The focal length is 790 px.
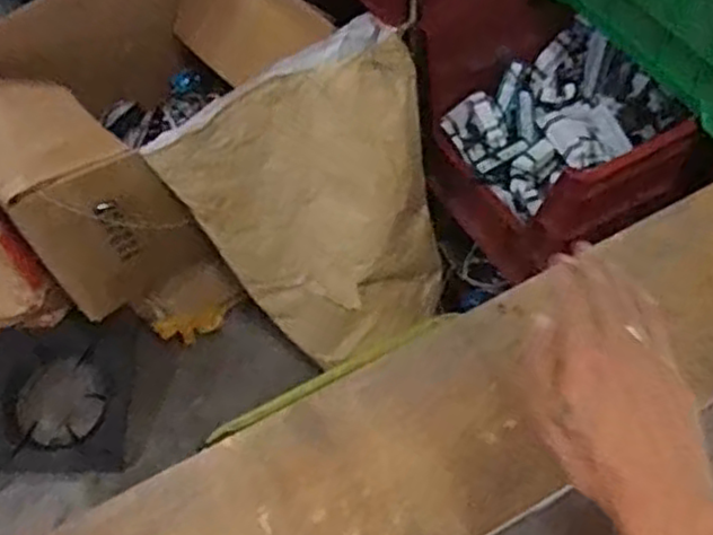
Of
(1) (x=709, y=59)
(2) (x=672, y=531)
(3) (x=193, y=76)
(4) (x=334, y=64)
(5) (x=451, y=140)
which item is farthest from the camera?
(3) (x=193, y=76)

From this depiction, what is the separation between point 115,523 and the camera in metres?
0.681

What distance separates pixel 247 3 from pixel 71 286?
579mm

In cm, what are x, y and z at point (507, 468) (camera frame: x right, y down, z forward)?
(13.2, 17.6, 70.1)

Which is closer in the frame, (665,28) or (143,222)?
(665,28)

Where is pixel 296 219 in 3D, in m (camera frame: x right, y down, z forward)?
(-0.102, -0.081, 1.322)

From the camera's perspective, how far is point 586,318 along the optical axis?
48.4 cm

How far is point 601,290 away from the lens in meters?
0.511

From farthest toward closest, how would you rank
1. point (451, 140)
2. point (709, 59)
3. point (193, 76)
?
point (193, 76) > point (451, 140) > point (709, 59)

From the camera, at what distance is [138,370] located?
1564mm

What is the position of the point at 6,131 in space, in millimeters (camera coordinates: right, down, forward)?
(-559, -217, 1231)

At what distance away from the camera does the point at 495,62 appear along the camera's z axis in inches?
52.63

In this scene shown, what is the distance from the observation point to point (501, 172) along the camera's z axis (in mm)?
1278

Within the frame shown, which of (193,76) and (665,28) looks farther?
(193,76)

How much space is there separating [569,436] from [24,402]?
1.337 meters

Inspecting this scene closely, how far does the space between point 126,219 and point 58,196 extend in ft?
0.383

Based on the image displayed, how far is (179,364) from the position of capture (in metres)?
1.579

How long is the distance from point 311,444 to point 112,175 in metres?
0.638

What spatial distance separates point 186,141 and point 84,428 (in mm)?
676

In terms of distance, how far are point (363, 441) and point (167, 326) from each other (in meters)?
0.930

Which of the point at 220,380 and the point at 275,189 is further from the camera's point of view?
the point at 220,380

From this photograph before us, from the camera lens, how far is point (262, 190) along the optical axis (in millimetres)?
1281

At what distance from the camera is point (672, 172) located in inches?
42.83
